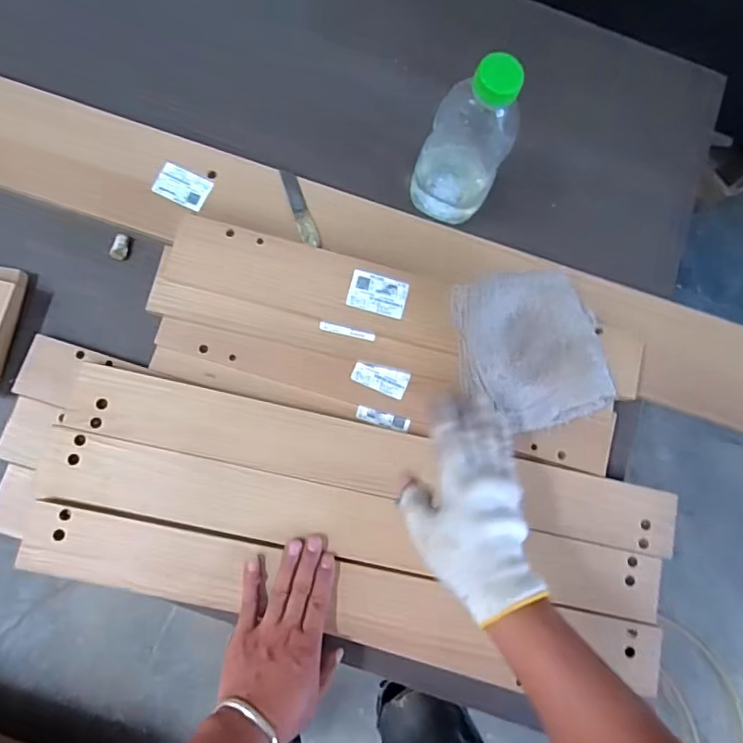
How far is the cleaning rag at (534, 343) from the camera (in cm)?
54.5
